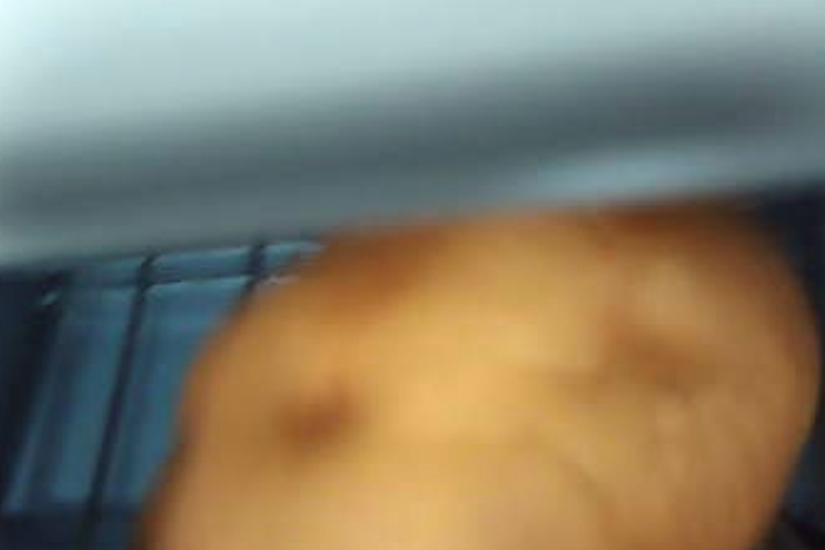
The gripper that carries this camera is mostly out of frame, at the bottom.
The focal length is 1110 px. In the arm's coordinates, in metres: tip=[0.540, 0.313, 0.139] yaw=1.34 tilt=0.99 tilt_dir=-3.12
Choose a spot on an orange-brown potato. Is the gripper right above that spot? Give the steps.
Orange-brown potato: pixel (474, 459)
Going straight down, the gripper lands at: (398, 536)
Error right in the picture ≈ 0.017 m
Error up in the picture ≈ -0.004 m
Picture right, in the arm's axes = (cos(yaw), sin(yaw)) = (cos(1.34), sin(1.34)) = (0.229, 0.973)
Picture up, in the arm's axes = (-sin(yaw), cos(yaw)) = (-0.973, 0.229)
Move = error right × picture right + error up × picture up = 0.017 × (0.229, 0.973) + (-0.004) × (-0.973, 0.229) = (0.008, 0.016) m
Goal = tip + move = (0.540, 0.313) + (0.008, 0.016) = (0.548, 0.329) m
Distance to move = √(0.008² + 0.016²) = 0.018 m
Lined up (within 0.02 m)? 0.018 < 0.02, so yes
